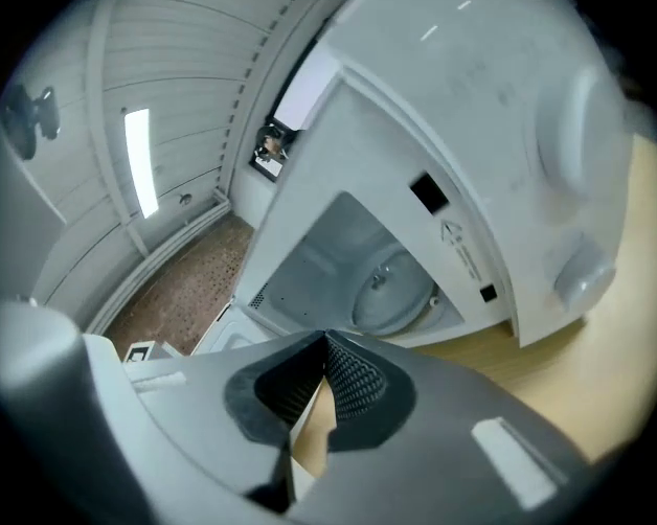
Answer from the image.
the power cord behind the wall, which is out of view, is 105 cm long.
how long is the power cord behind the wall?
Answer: it's 105 cm long.
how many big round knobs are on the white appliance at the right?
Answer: there are two big knobs on it.
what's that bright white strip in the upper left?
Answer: a ceiling light
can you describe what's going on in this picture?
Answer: a gripper is at the bottom of a wide fisheye view, facing a white microwave with its inside showing and a round turntable in it. the microwave sits on a light tan surface. there's a pale ceiling and a brownish floor off to the left.
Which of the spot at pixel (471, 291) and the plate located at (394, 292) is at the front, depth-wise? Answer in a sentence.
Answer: The spot at pixel (471, 291) is nearer.
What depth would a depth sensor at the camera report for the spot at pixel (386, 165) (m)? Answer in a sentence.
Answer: It's roughly 0.066 metres from the lens.
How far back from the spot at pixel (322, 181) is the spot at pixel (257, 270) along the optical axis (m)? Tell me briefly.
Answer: Around 0.085 metres deeper.
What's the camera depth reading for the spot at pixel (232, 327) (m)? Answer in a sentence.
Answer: It's 0.254 metres away.
